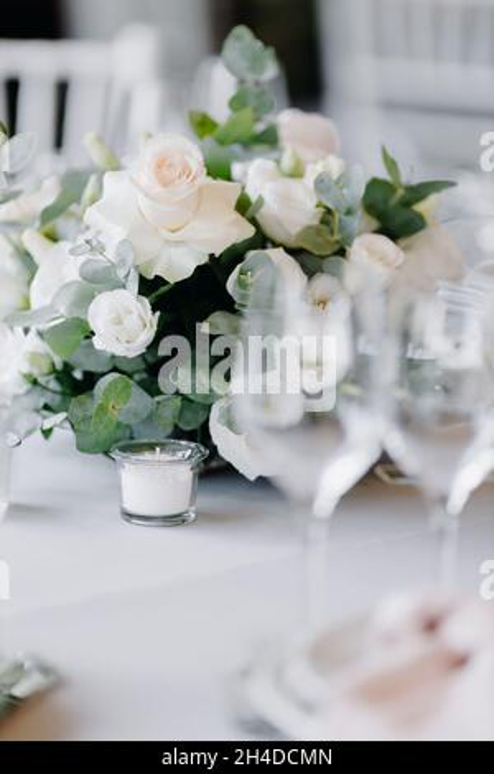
1. Depth of pixel column 226, row 570 from the viewer? Answer in m. No need to be exact.
1.10 m
2. So how far away from us is the wine glass near column 307, row 443 in this picture? Answer in m. No need to be exact.
1.01 m
3. At what distance from the camera does the glass votive holder appear? Answer in m. No need to be exact.
1.15 m
4. Pixel column 450, row 409 is how far from the camera? Answer in m. No need to be exact.
1.02 m
5. Where along the depth axis is pixel column 353, row 582, counting from the camera? Answer in m. No need to be exact.
1.09 m
6. What's the spatial distance between pixel column 226, row 570 and pixel column 450, row 409? Answer in m. No need to be exact.
0.17 m
7. How far is pixel column 91, row 601 from where the picture was taken? Answer in m. No need to be exact.
1.06 m
